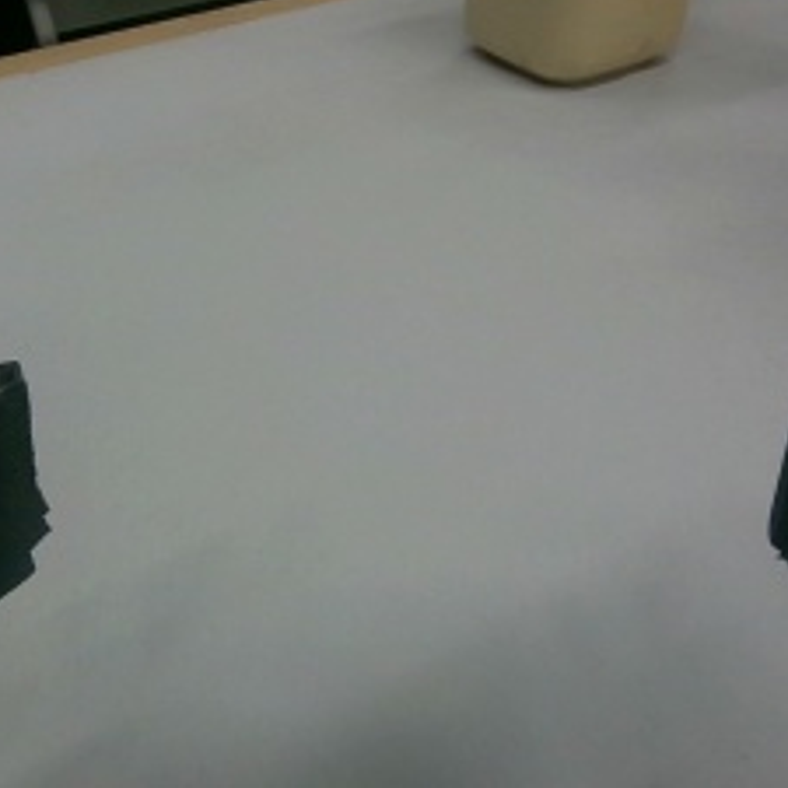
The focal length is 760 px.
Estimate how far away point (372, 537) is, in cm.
17.2
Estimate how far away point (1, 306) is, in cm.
24.5
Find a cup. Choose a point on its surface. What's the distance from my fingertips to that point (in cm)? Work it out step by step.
Where the fingertips would meet: at (397, 418), depth ≈ 11.4 cm
Cup: at (579, 5), depth ≈ 31.7 cm
Forward = object depth − fingertip depth = 31.7 − 11.4 = 20.3 cm
Right of the fingertips ≈ 9.4 cm
Down from the fingertips ≈ -16.0 cm
Distance = √(forward² + right² + down²) = √(20.3² + 9.4² + (-16.0)²) = 27.5 cm
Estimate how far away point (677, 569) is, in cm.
16.1
